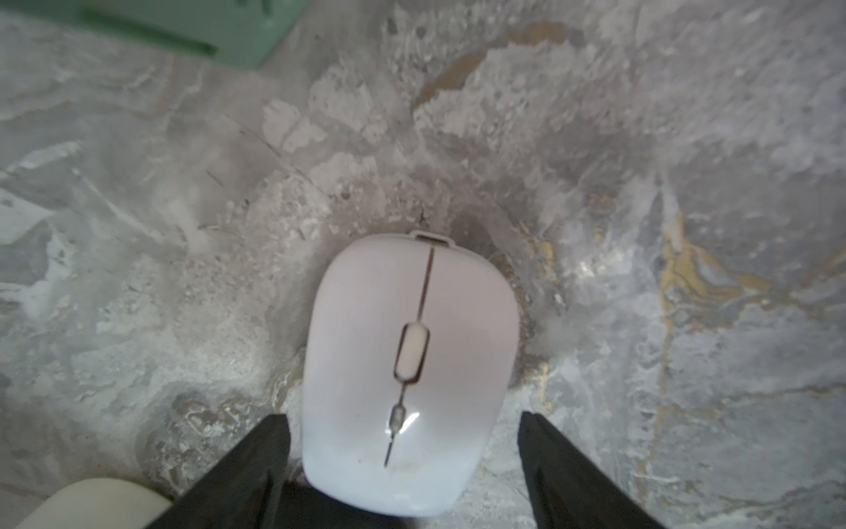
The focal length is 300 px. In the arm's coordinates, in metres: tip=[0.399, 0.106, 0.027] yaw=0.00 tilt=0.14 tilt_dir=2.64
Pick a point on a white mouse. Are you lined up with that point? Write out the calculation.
White mouse: at (407, 376)
Going straight down, the gripper lands at: (407, 429)
Gap right in the picture: about 0.001 m
Gap up in the picture: about 0.028 m
Picture right, in the arm's axes = (cos(yaw), sin(yaw)) = (cos(0.00), sin(0.00)) = (1.000, 0.000)
Picture up, in the arm's axes = (-sin(yaw), cos(yaw)) = (0.000, 1.000)
Move = gap right * picture right + gap up * picture up = 0.001 * (1.000, 0.000) + 0.028 * (0.000, 1.000) = (0.001, 0.028) m
Target = tip + move = (0.399, 0.106) + (0.001, 0.028) = (0.400, 0.134) m
Length of the move = sqrt(0.001^2 + 0.028^2) = 0.028 m
Lined up (within 0.02 m)? 0.028 >= 0.02, so no
